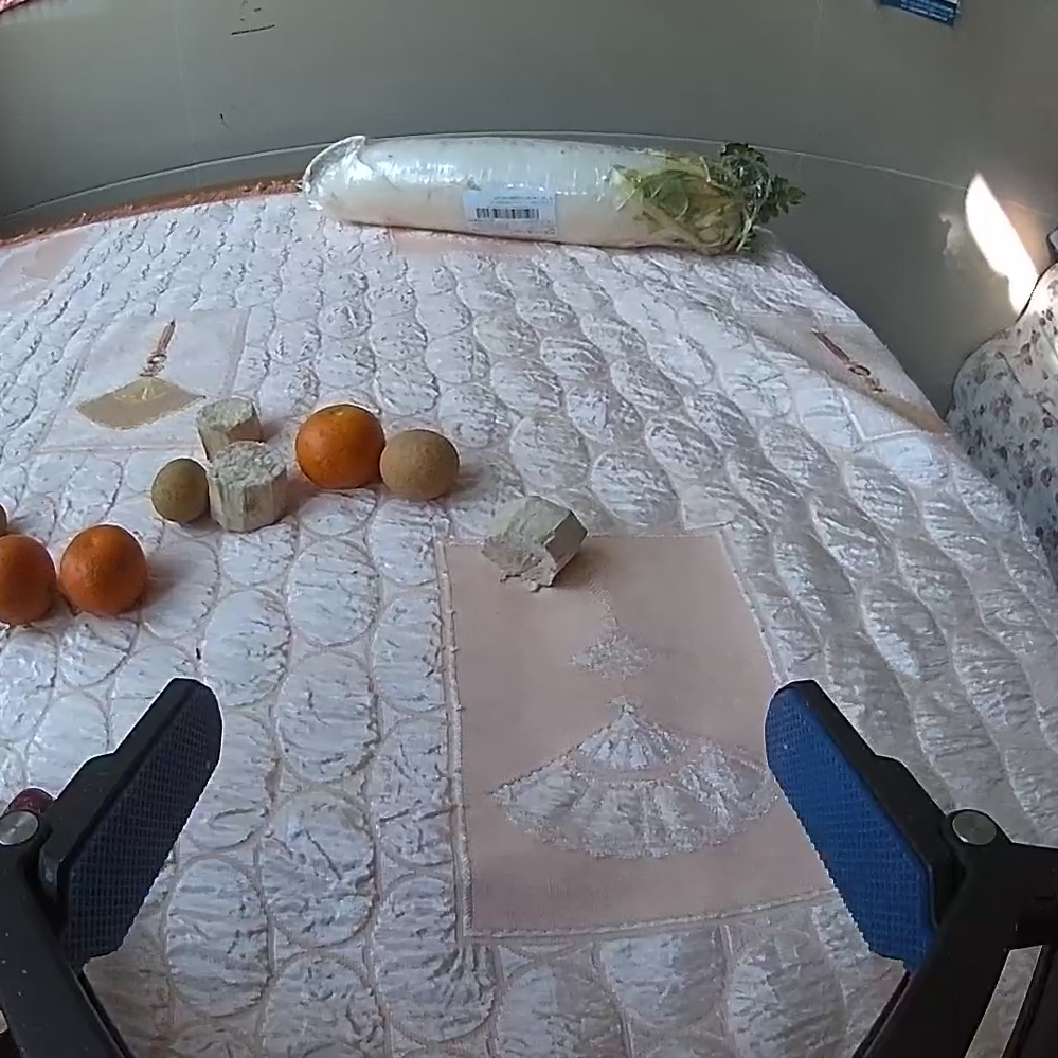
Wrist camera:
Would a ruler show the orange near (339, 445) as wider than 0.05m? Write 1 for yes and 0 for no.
0

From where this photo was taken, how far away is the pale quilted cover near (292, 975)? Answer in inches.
4.9in

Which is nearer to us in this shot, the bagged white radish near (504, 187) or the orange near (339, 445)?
The orange

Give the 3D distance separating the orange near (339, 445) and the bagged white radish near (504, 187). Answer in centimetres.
24.1cm

